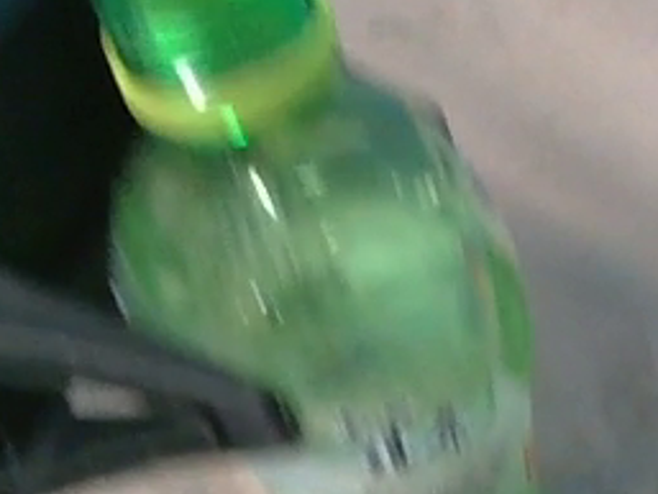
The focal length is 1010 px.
Input: Quick one: the point at column 569, row 175 nearer the lens than the point at column 643, row 310?
Output: No.
Input: Would the point at column 413, row 124 be more than 7 centimetres from the camera in this shot?
Output: Yes.
Input: Okay, the point at column 487, row 318 versus the point at column 113, row 83: which one's closer to the camera?
Output: The point at column 487, row 318.
Input: Distance between the point at column 487, row 318 and the point at column 413, row 124 please
(in cm)
Output: 3.4 centimetres.
Input: What's the as-the-crow-flies distance from the point at column 170, row 67 to the point at column 113, row 83 in cm?
Output: 9.2 centimetres.
